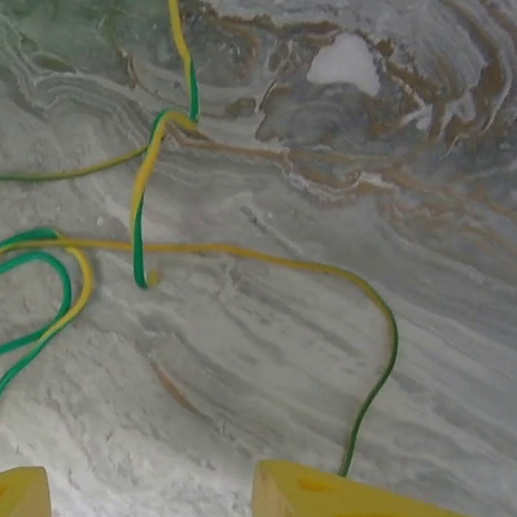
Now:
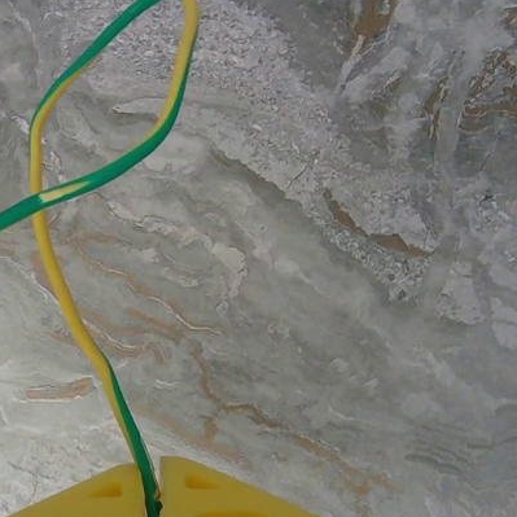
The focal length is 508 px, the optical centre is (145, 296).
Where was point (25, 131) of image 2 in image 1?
out of view
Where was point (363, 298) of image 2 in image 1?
out of view
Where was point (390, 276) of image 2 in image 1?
out of view
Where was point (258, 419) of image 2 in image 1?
out of view
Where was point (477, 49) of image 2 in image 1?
out of view
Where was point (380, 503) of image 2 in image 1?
out of view
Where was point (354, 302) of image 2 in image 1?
out of view
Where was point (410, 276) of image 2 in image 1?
out of view
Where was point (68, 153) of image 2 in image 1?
out of view
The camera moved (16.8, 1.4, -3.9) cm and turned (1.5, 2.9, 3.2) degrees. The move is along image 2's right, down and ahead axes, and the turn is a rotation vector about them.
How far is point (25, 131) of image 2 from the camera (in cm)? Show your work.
Match in image 1: out of view, so can't triangulate
Estimated depth ≈ 18.7 cm
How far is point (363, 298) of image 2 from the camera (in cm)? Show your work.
Match in image 1: out of view, so can't triangulate
Estimated depth ≈ 16.7 cm
